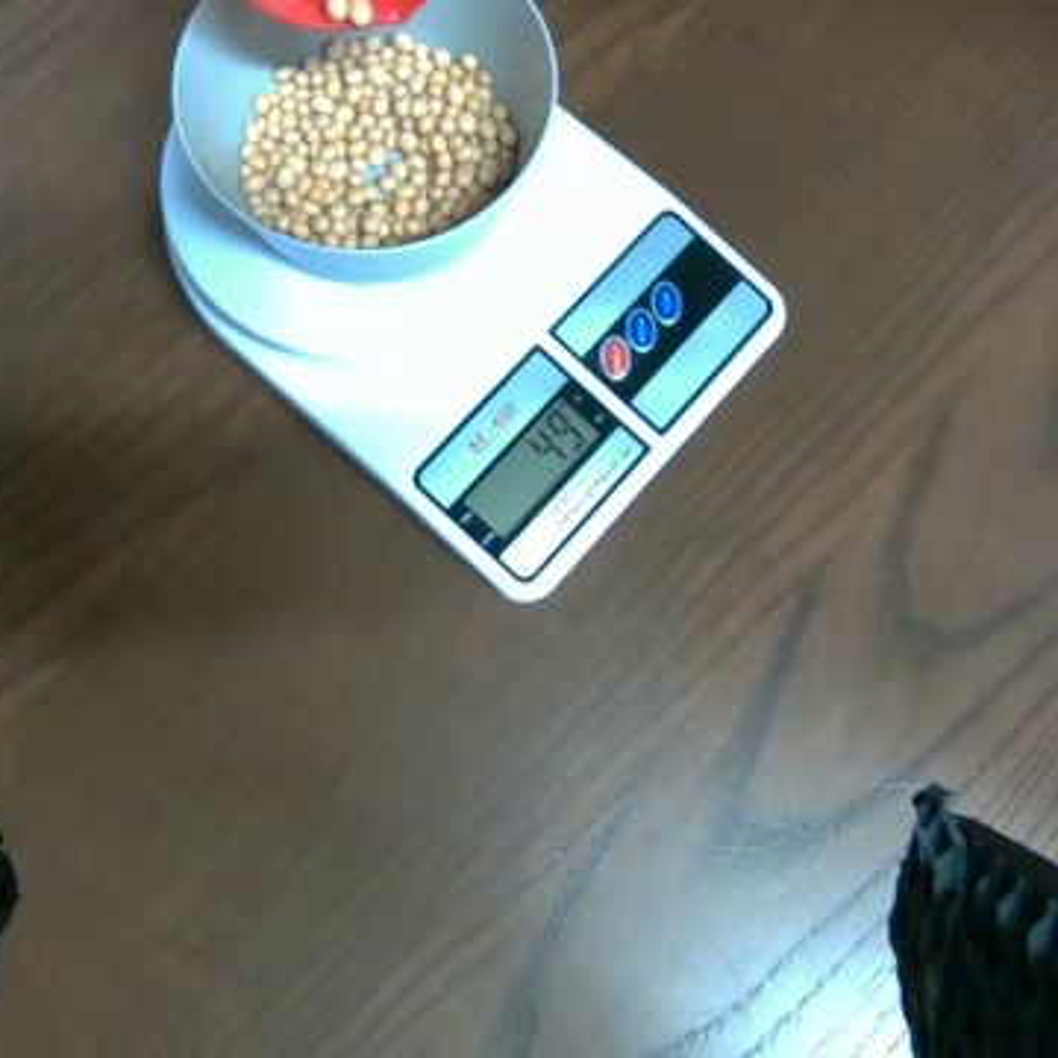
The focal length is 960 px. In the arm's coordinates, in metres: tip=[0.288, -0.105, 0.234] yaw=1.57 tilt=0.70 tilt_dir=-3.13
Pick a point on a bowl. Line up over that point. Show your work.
Bowl: at (230, 83)
Where the gripper would land: (462, 800)
Offset right in the image ≈ -0.080 m
Offset up in the image ≈ 0.235 m
Image right, in the arm's axes = (cos(yaw), sin(yaw)) = (cos(1.57), sin(1.57)) = (0.001, 1.000)
Image up, in the arm's axes = (-sin(yaw), cos(yaw)) = (-1.000, 0.001)
Move = offset right × image right + offset up × image up = -0.080 × (0.001, 1.000) + 0.235 × (-1.000, 0.001) = (-0.235, -0.080) m
New position = tip + move = (0.288, -0.105) + (-0.235, -0.080) = (0.053, -0.185) m
Distance to move = √((-0.235)² + (-0.080)²) = 0.248 m
Lined up already (within 0.02 m)? 0.248 ≥ 0.02, so no
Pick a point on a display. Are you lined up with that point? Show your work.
Display: at (556, 439)
Where the gripper would land: (462, 800)
Offset right in the image ≈ 0.033 m
Offset up in the image ≈ 0.125 m
Image right, in the arm's axes = (cos(yaw), sin(yaw)) = (cos(1.57), sin(1.57)) = (0.001, 1.000)
Image up, in the arm's axes = (-sin(yaw), cos(yaw)) = (-1.000, 0.001)
Move = offset right × image right + offset up × image up = 0.033 × (0.001, 1.000) + 0.125 × (-1.000, 0.001) = (-0.125, 0.033) m
New position = tip + move = (0.288, -0.105) + (-0.125, 0.033) = (0.163, -0.072) m
Distance to move = √((-0.125)² + 0.033²) = 0.129 m
Lined up (within 0.02 m)? 0.129 ≥ 0.02, so no
